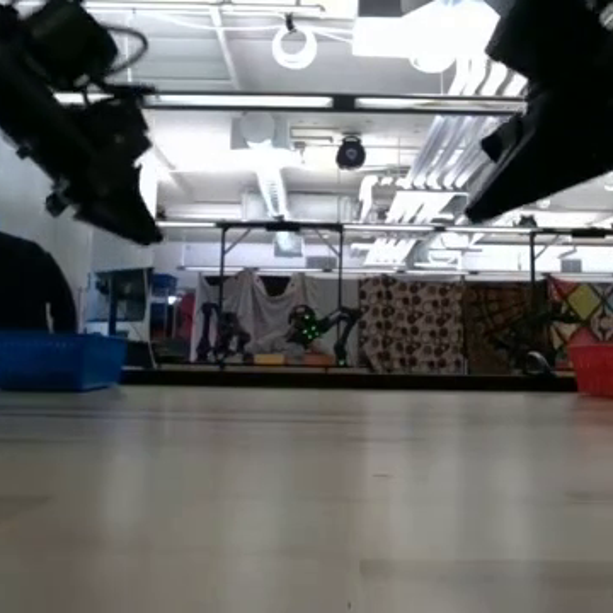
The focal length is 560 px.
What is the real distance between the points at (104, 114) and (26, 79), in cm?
6.9
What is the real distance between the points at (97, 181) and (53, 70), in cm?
13.4
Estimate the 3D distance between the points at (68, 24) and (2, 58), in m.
0.07
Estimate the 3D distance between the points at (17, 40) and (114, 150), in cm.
15.9
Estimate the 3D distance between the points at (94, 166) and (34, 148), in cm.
8.6
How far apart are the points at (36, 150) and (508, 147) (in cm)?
40.1
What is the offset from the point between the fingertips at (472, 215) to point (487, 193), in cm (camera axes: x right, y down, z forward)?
0.7, -1.2, -0.7
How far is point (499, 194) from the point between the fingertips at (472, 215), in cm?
2.0
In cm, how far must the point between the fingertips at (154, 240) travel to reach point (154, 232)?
2.0
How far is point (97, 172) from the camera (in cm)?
45.5
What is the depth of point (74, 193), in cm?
54.6
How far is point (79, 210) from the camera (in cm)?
56.4
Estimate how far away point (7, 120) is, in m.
0.48
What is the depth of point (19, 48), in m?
0.49
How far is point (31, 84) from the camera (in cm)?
48.4
